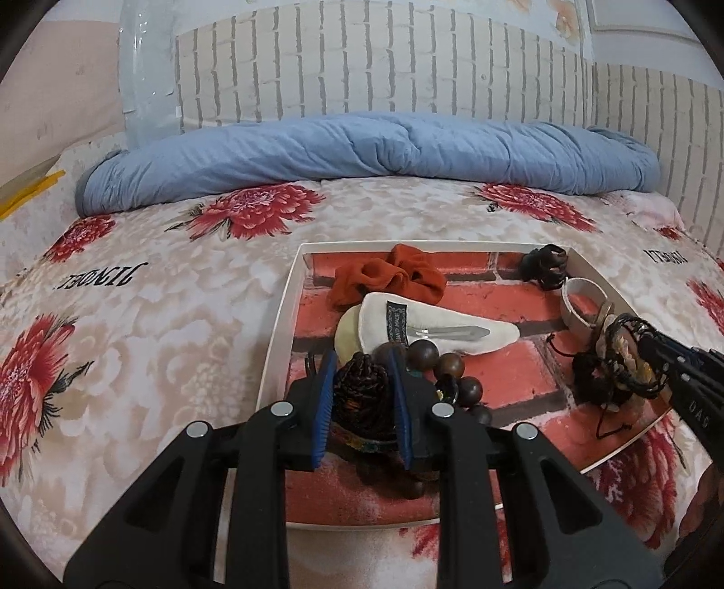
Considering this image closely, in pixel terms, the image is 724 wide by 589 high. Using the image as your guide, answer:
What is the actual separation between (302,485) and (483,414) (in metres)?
0.11

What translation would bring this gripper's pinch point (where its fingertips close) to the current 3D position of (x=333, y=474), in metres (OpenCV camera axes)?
(-0.015, 0.066, -0.004)

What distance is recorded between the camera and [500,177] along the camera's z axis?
586mm

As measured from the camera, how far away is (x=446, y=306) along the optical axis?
24.1 centimetres

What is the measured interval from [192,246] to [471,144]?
62.1 centimetres

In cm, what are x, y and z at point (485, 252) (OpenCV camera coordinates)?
(13.5, -3.9, 28.3)

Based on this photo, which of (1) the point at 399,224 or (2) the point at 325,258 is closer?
(2) the point at 325,258

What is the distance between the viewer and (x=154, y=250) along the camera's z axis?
349mm

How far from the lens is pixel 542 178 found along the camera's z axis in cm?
57.7

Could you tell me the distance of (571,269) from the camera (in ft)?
0.92

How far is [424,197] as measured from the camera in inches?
19.19

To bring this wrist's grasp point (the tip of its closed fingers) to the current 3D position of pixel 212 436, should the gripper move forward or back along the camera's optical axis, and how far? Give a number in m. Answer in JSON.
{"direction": "back", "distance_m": 0.067}

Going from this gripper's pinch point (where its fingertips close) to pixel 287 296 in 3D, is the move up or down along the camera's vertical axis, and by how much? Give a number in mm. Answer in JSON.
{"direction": "up", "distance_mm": 29}

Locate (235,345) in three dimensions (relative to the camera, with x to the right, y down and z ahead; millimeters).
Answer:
(-99, 44, 200)

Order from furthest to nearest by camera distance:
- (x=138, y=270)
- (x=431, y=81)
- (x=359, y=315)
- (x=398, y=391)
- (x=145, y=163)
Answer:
(x=431, y=81) > (x=145, y=163) > (x=138, y=270) > (x=359, y=315) > (x=398, y=391)

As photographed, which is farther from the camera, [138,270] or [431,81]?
[431,81]

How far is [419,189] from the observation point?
530mm

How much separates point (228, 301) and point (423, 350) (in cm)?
18.8

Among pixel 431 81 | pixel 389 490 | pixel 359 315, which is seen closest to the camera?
pixel 389 490

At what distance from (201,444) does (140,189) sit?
30.04 inches

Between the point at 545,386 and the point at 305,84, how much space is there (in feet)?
3.46

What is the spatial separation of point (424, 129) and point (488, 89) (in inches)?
22.41

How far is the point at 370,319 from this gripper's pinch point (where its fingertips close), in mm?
39

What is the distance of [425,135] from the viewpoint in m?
0.57

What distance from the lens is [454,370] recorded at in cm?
15.5

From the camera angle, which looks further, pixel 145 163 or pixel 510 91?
pixel 510 91

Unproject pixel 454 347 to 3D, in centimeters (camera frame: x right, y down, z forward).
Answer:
(6.3, 4.0, 18.0)
